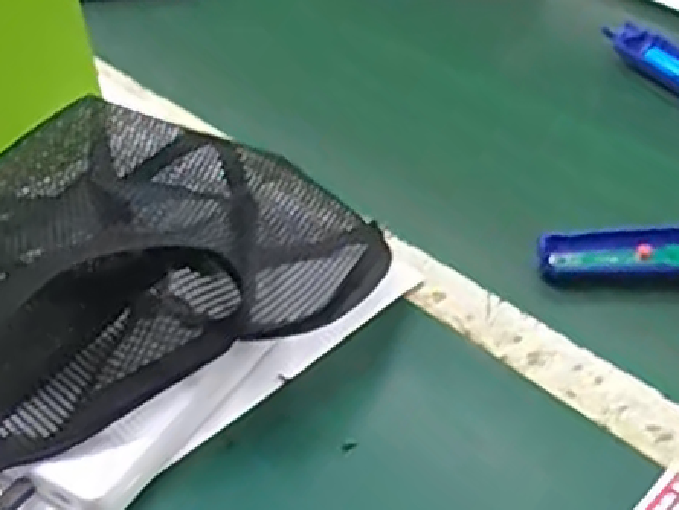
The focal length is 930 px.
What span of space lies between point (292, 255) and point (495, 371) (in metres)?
0.133

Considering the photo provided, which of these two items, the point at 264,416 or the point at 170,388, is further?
the point at 264,416

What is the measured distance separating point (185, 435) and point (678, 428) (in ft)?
0.780

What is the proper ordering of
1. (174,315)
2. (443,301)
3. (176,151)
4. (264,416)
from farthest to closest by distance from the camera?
(176,151)
(443,301)
(264,416)
(174,315)

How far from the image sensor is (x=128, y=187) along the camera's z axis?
1.668 feet

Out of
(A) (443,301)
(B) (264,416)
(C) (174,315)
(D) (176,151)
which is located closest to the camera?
(C) (174,315)

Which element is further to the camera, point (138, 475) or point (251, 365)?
point (251, 365)

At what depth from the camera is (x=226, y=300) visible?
16.53 inches

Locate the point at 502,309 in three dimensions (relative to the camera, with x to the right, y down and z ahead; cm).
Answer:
(9.1, 3.0, 51.5)

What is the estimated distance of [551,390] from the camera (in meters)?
0.467

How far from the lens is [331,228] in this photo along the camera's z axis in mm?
542

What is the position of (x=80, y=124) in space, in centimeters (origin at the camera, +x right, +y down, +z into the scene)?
(-15.0, -7.5, 53.8)

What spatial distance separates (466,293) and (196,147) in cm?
18.8

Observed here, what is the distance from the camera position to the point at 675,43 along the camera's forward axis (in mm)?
712

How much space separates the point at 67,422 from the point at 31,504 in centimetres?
4.0

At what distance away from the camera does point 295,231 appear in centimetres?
53.8

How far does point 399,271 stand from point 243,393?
4.56 inches

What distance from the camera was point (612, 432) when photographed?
1.458 feet

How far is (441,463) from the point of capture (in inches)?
17.28

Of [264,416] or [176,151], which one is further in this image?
[176,151]

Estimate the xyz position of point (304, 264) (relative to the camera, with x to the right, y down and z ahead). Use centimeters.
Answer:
(-2.0, 0.6, 52.5)

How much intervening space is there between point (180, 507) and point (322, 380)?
0.316 feet

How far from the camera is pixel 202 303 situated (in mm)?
414
